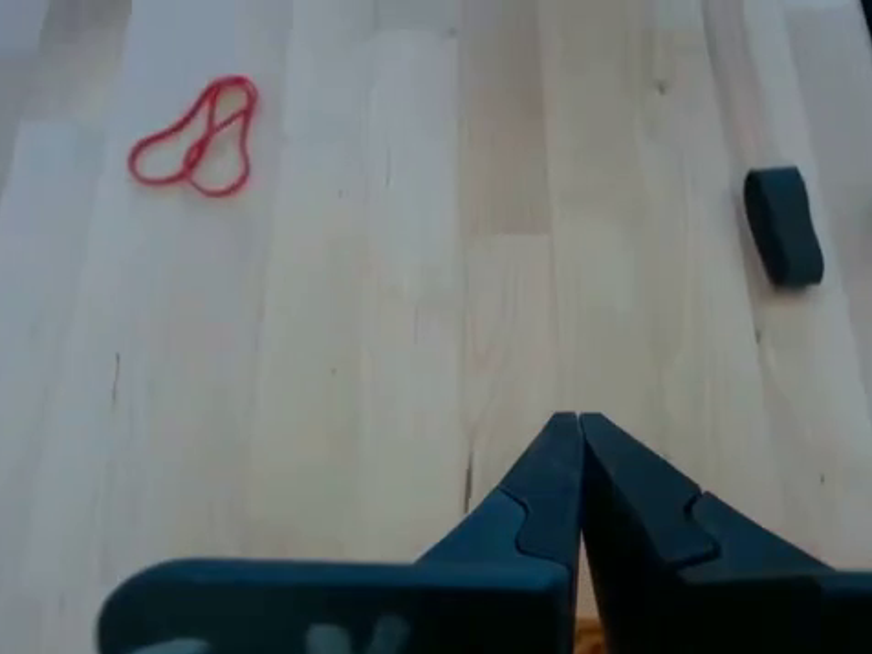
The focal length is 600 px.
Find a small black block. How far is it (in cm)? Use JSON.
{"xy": [781, 229], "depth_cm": 28.0}
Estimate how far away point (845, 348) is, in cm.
28.0
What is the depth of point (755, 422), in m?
0.270
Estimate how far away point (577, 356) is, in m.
0.279
